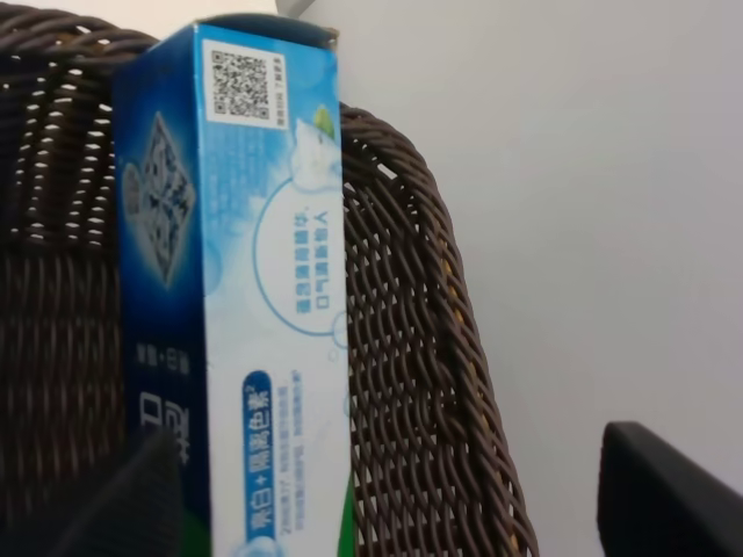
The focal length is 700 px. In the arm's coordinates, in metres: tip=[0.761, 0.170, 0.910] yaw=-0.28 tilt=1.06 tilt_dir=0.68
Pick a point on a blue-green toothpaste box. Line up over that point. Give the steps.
Blue-green toothpaste box: at (244, 326)
Going straight down, the gripper lands at: (204, 494)
Offset right in the picture: about -0.001 m
Offset up in the picture: about 0.036 m
Picture right, in the arm's axes = (cos(yaw), sin(yaw)) = (cos(-0.28), sin(-0.28)) = (0.961, -0.276)
Picture up, in the arm's axes = (-sin(yaw), cos(yaw)) = (0.276, 0.961)
Move = offset right * picture right + offset up * picture up = -0.001 * (0.961, -0.276) + 0.036 * (0.276, 0.961) = (0.009, 0.035) m
New position = tip + move = (0.761, 0.170) + (0.009, 0.035) = (0.770, 0.205) m
Distance to move = sqrt(0.009^2 + 0.035^2) = 0.036 m
Lined up to begin with (within 0.02 m)? 0.036 >= 0.02, so no
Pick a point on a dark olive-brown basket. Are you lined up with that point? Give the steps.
Dark olive-brown basket: at (406, 347)
Going straight down, the gripper lands at: (204, 494)
Offset right in the picture: about 0.103 m
Offset up in the picture: about 0.063 m
Picture right, in the arm's axes = (cos(yaw), sin(yaw)) = (cos(-0.28), sin(-0.28)) = (0.961, -0.276)
Picture up, in the arm's axes = (-sin(yaw), cos(yaw)) = (0.276, 0.961)
Move = offset right * picture right + offset up * picture up = 0.103 * (0.961, -0.276) + 0.063 * (0.276, 0.961) = (0.116, 0.032) m
New position = tip + move = (0.761, 0.170) + (0.116, 0.032) = (0.877, 0.202) m
Distance to move = sqrt(0.116^2 + 0.032^2) = 0.120 m
Lined up (within 0.02 m)? 0.120 >= 0.02, so no
